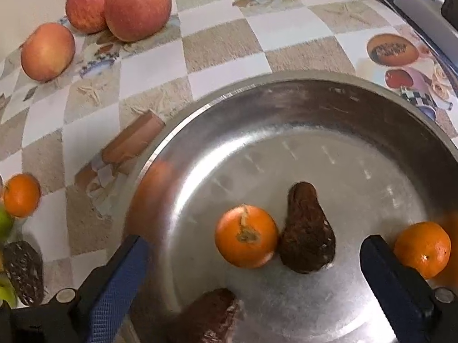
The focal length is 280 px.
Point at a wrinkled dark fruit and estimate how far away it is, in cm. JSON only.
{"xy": [307, 237], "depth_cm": 14.2}
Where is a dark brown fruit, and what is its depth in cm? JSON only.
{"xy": [22, 262], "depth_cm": 15.3}
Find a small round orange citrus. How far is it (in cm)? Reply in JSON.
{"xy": [22, 192], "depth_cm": 17.7}
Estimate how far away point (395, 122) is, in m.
0.171
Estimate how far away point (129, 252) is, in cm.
9.2
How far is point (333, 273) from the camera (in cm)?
15.8
